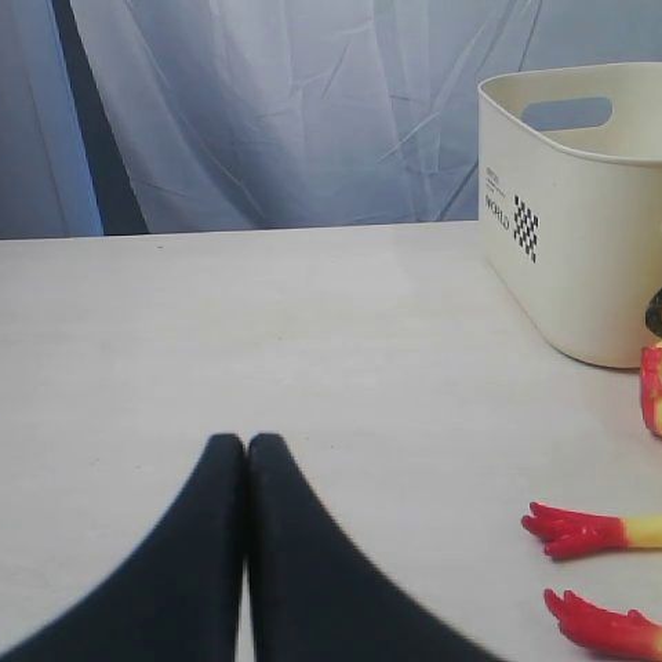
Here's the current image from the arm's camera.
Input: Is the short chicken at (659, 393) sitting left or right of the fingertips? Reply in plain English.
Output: The lateral correction needed for the short chicken at (659, 393) is to the right.
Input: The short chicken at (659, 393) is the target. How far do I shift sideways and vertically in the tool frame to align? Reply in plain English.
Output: In the end effector's frame, pointing the fingers straight at the short chicken at (659, 393) calls for a shift of 9.1 in right and 4.3 in down.
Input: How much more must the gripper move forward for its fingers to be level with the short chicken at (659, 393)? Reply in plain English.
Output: The gripper's remaining advance to be level with the short chicken at (659, 393) is 9.3 in.
